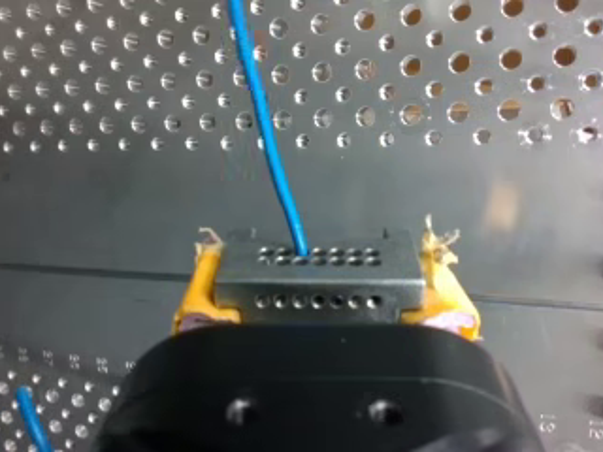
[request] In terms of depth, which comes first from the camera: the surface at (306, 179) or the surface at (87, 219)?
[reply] the surface at (306, 179)
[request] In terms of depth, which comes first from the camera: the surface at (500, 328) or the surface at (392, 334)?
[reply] the surface at (392, 334)
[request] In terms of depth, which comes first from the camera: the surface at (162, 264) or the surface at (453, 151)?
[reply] the surface at (453, 151)
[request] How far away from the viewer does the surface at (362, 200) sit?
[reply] 25.7 centimetres
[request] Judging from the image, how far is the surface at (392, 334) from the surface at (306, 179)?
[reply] 18.5 centimetres
